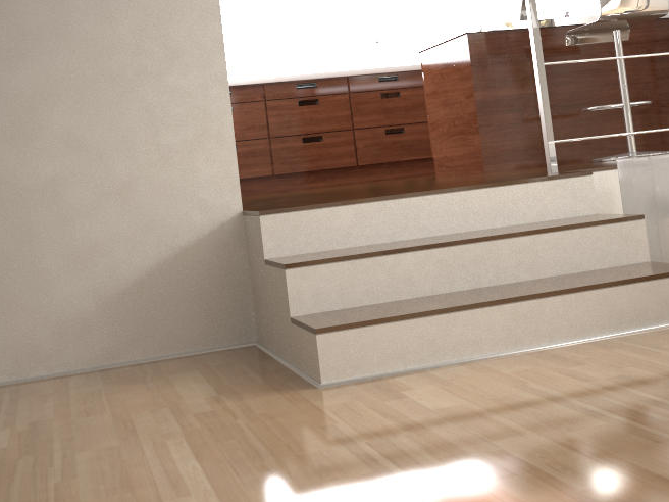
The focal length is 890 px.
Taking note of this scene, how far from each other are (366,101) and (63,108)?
3.67 m

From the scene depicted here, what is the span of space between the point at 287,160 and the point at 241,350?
3.28 meters

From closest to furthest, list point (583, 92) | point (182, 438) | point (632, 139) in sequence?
1. point (182, 438)
2. point (632, 139)
3. point (583, 92)

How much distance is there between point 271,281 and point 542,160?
251 cm

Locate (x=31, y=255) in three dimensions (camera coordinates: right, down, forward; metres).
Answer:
(-0.97, 0.02, 2.85)

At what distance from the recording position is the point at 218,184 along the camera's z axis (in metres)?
3.02

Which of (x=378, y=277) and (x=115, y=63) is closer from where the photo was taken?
(x=378, y=277)

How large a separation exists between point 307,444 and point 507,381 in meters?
0.59

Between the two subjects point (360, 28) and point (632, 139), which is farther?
point (360, 28)

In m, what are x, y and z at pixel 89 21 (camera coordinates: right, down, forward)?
(-0.81, -0.75, 2.86)

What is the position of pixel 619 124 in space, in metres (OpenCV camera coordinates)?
(1.57, -0.70, 4.97)

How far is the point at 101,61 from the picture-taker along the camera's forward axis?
2.88m

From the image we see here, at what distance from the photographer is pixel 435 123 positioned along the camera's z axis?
5.21m

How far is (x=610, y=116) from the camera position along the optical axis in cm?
495

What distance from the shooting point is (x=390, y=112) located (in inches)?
250

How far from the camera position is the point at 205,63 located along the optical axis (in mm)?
2983

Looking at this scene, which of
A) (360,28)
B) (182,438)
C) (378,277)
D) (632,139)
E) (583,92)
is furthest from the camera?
(360,28)

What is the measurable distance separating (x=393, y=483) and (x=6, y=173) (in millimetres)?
1767

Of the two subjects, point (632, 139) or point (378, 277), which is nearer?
point (378, 277)

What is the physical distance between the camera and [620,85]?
14.8ft

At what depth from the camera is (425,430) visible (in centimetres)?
192

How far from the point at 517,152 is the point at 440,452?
3.25 m

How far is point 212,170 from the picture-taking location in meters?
3.01
